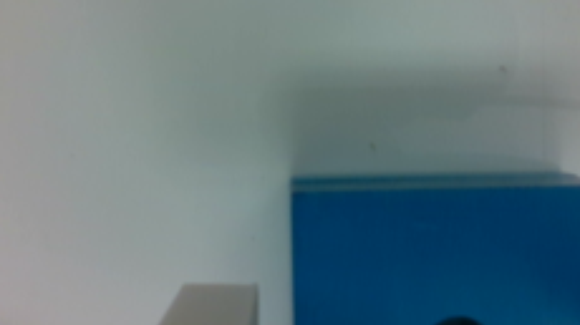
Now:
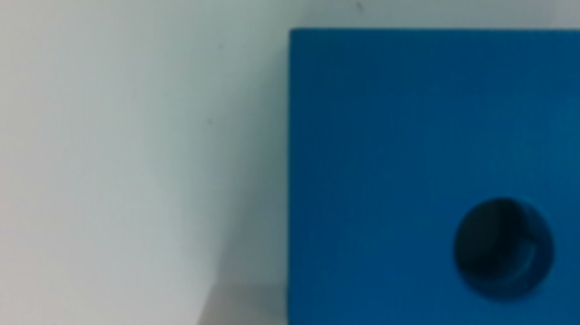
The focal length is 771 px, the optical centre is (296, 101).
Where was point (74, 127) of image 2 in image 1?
[147, 242]
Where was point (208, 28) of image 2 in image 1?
[253, 165]
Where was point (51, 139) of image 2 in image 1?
[129, 252]
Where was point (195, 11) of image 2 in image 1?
[243, 151]
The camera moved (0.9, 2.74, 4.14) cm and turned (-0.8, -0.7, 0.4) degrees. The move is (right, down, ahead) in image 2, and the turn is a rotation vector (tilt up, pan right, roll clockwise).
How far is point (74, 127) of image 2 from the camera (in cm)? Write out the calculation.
Match in image 1: (147, 242)
Lens distortion: small
Corrected for the turn = (147, 242) rotated by (0.8, 0.7, -0.4) degrees = (158, 232)
Shift in y = 232 - 127 = 105 px
Pixels from centre = 232 - 101 = 131 px
Depth = (focal length · move down - pixels from centre · move ahead) / shift = (771 · 2.74 - 131 · 4.14) / 105 = (2112.54 - 542.34) / 105 = 1570.2 / 105 = 15.0 cm
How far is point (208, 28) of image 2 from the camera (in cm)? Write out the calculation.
Match in image 1: (253, 165)
Lens distortion: small
Corrected for the turn = (253, 165) rotated by (0.8, 0.7, -0.4) degrees = (263, 154)
Shift in y = 154 - 28 = 126 px
Pixels from centre = 154 - 101 = 53 px
Depth = (focal length · move down - pixels from centre · move ahead) / shift = (771 · 2.74 - 53 · 4.14) / 126 = (2112.54 - 219.42) / 126 = 1893.12 / 126 = 15.0 cm
